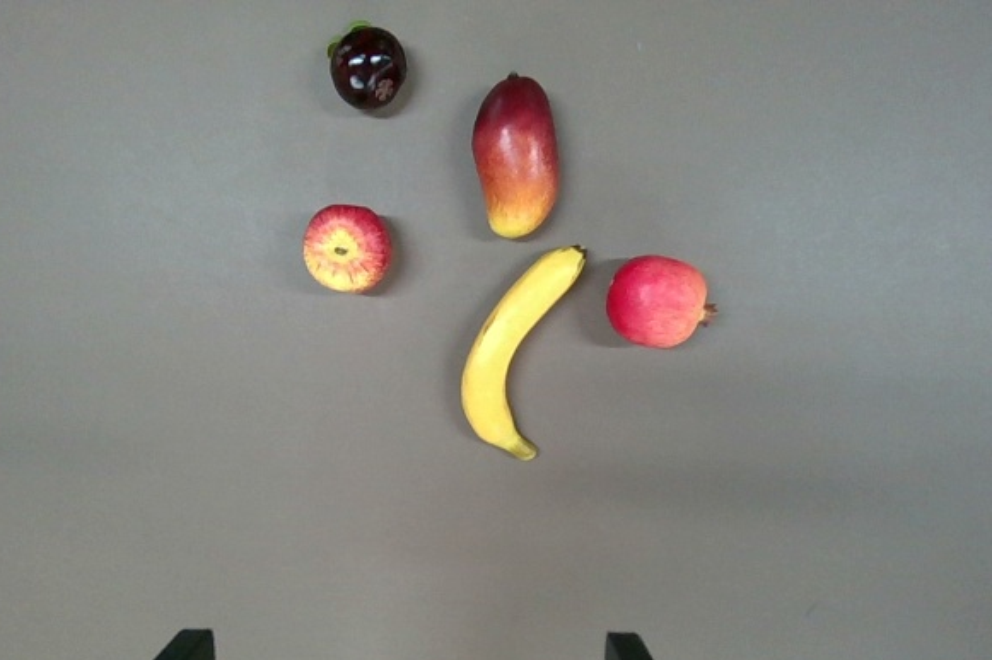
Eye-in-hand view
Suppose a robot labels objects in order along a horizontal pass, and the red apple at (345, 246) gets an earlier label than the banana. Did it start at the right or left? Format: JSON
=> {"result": "left"}
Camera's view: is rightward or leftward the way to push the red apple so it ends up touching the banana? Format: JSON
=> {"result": "rightward"}
